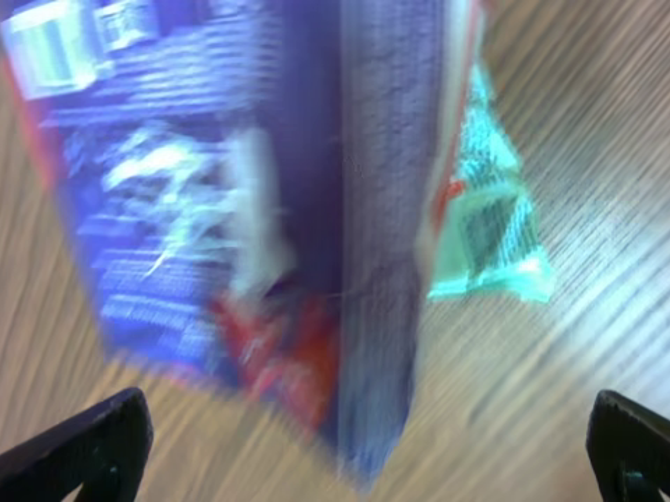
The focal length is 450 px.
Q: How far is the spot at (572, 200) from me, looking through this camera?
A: 6.8 in.
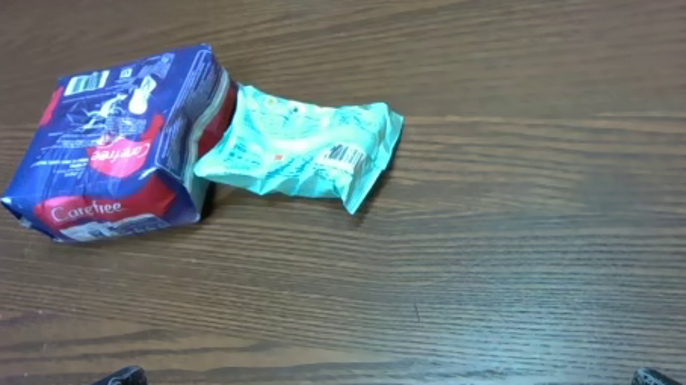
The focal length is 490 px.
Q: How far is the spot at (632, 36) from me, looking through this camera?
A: 12.6 in.
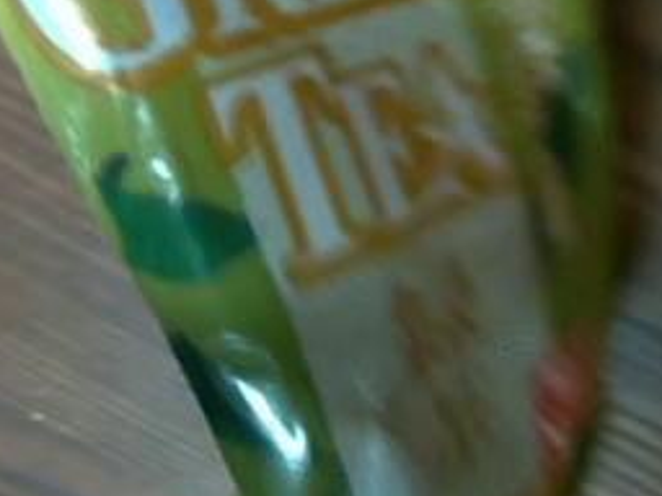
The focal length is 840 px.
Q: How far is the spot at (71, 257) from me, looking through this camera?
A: 6.1 in.
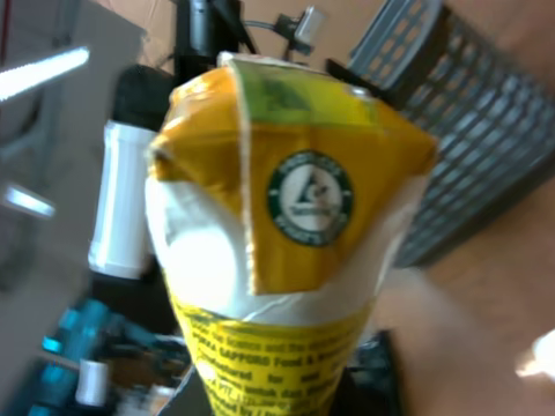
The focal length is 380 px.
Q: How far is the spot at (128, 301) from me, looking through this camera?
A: 17.4 in.
